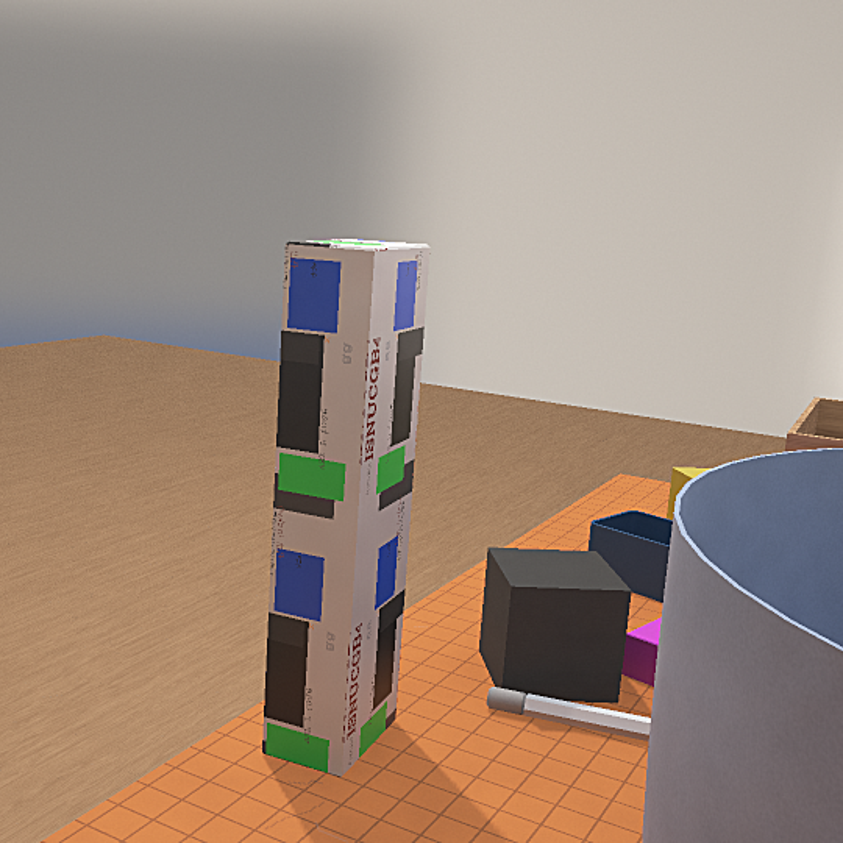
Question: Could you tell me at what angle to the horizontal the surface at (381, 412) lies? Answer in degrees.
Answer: 90 deg

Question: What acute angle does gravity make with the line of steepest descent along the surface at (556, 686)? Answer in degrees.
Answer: 0 deg

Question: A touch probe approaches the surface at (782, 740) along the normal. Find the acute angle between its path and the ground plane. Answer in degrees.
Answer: 1 deg

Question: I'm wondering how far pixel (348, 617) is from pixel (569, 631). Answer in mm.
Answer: 112 mm

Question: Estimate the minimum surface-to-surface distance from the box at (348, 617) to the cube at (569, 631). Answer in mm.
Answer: 47 mm

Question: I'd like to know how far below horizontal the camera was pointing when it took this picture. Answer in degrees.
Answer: 12 deg

